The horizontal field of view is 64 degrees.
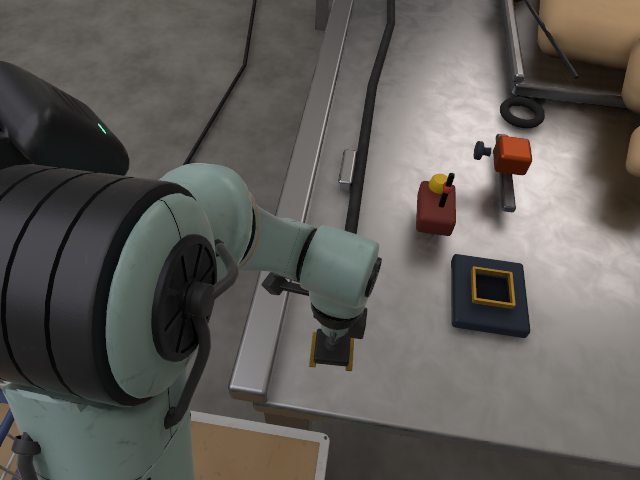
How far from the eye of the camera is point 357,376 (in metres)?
0.94

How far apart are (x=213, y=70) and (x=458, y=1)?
157.2 centimetres

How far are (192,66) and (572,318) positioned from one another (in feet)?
8.37

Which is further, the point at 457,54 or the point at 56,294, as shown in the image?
the point at 457,54

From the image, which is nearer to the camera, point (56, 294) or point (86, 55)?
point (56, 294)

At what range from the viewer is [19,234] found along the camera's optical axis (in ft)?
0.65

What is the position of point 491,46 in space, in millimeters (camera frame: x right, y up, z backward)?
(552, 623, -1635)

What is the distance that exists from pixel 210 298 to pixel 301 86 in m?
2.77

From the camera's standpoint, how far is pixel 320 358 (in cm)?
73.4

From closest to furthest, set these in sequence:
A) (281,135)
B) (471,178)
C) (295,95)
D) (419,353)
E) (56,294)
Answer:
1. (56,294)
2. (419,353)
3. (471,178)
4. (281,135)
5. (295,95)

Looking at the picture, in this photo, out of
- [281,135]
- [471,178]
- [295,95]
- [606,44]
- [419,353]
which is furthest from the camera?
[295,95]

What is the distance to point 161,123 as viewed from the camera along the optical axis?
8.595 ft

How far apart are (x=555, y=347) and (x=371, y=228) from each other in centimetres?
44.7

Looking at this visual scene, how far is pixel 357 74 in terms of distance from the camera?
59.55 inches

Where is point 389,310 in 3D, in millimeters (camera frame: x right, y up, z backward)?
(140, -143, -1027)

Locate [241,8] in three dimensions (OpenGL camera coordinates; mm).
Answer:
(-517, 1524, -3343)

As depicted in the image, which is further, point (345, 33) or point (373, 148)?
point (345, 33)

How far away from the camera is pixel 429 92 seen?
147.3cm

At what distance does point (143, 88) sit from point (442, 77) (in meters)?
1.87

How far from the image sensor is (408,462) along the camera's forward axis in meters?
1.66

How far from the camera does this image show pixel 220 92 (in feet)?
9.17

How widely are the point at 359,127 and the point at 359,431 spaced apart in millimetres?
1010

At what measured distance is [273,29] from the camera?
3.20 m
